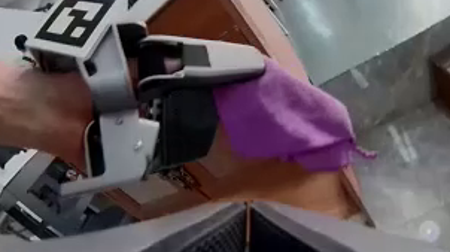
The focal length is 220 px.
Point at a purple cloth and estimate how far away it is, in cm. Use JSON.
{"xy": [277, 115], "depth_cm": 19.9}
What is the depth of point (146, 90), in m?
0.157
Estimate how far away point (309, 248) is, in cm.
6.6
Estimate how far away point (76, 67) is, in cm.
14.5
